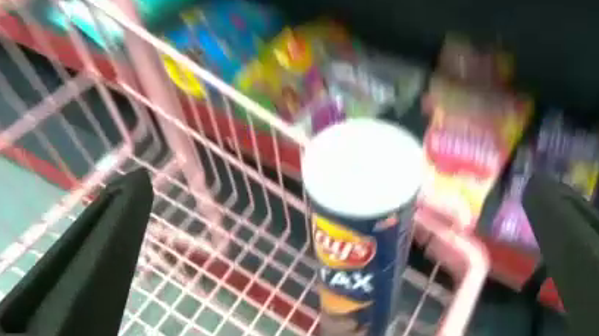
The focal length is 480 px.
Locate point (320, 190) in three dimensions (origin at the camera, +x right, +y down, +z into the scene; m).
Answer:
(0.012, 0.013, 0.271)

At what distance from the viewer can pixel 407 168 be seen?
0.278 meters

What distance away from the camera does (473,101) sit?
0.736 metres

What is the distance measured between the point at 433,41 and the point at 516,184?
0.885 feet

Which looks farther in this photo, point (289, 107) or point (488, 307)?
point (488, 307)

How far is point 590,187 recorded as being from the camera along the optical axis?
0.643 meters

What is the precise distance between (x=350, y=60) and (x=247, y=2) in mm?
217

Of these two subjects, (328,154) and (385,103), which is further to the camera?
(385,103)

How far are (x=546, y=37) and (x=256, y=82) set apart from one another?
0.423m

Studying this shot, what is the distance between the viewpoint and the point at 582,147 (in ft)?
2.249

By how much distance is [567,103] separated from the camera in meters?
0.736

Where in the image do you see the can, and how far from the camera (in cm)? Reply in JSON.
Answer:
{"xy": [358, 236], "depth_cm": 27.4}

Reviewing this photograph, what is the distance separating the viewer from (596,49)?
0.667 m

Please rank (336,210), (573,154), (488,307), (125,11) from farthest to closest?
(488,307)
(573,154)
(125,11)
(336,210)

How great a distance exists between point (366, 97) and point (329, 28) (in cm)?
18.2

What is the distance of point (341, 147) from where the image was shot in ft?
0.953

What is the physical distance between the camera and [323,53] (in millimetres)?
781

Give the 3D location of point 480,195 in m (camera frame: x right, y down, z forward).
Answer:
(0.238, 0.037, 0.623)
